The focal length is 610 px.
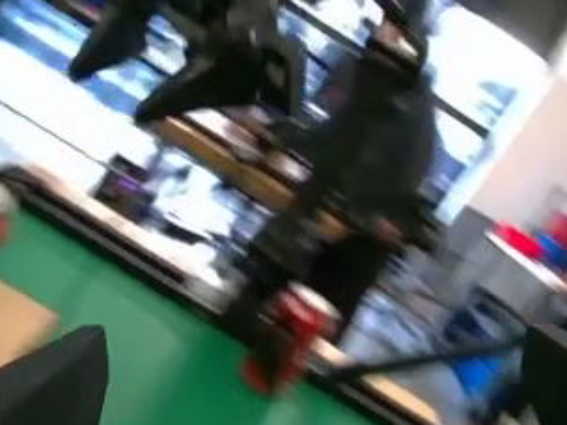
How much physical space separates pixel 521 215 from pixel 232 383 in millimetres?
4545

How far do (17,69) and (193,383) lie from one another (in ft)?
14.078

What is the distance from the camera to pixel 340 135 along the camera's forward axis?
2.474 feet

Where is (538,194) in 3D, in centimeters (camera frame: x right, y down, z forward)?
(197.7, -13.2, 478.5)

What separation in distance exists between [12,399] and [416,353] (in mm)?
776

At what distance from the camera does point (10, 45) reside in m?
4.395

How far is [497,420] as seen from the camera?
82.0cm

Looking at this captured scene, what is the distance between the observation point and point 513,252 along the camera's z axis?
452.1cm

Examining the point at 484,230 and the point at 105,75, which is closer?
the point at 105,75

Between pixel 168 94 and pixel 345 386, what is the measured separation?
57.4 cm

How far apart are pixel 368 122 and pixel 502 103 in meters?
4.429

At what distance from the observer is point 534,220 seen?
15.726ft

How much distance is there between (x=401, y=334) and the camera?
12.570ft

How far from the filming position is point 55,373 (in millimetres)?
83

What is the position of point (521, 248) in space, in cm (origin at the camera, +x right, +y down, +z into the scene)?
(178.1, 27.9, 459.1)

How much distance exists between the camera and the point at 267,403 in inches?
27.32

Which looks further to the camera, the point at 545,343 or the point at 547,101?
the point at 547,101

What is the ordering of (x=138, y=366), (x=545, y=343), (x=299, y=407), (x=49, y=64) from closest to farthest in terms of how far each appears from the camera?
(x=545, y=343)
(x=138, y=366)
(x=299, y=407)
(x=49, y=64)

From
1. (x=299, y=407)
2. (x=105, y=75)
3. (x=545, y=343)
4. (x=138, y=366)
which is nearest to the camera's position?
(x=545, y=343)

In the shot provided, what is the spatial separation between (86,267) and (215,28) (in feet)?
1.427

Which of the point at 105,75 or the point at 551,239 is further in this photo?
the point at 551,239

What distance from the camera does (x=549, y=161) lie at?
4.760 meters

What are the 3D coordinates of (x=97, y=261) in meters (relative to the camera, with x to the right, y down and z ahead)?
(-0.245, 0.065, 0.783)
